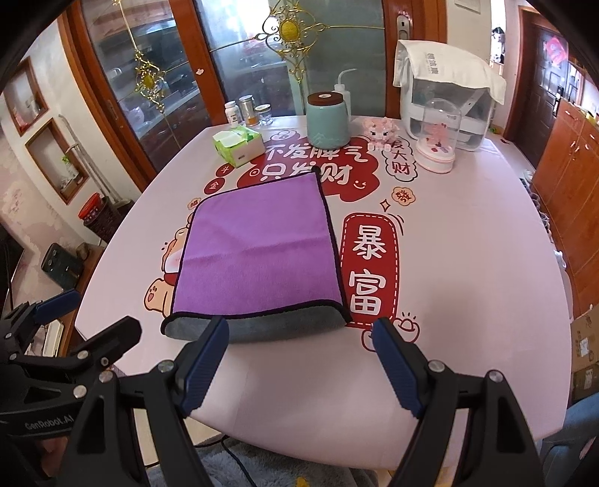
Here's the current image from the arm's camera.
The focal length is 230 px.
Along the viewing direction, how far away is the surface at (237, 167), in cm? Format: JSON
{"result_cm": 55.5}
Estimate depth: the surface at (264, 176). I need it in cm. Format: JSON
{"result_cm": 51.3}
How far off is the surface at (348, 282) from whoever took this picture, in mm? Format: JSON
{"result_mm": 337}
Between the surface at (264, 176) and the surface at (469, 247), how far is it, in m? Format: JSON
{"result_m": 0.464}
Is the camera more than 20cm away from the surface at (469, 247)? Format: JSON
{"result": true}
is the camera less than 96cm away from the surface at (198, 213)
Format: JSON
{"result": true}
